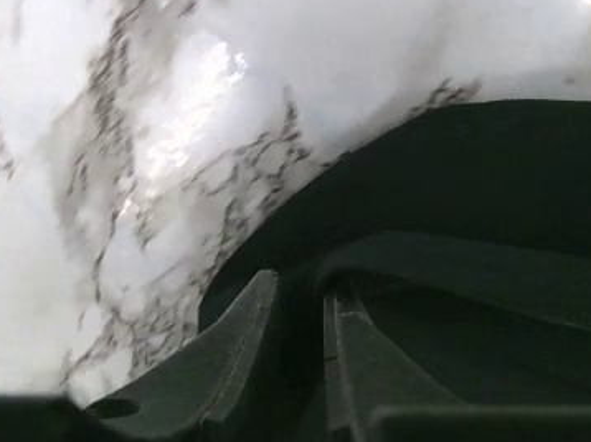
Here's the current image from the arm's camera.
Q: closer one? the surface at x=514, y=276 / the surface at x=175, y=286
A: surface at x=514, y=276
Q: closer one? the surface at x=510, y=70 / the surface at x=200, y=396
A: surface at x=200, y=396
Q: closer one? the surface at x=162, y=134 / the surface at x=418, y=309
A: surface at x=418, y=309
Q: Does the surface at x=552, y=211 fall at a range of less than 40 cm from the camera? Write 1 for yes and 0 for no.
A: 1
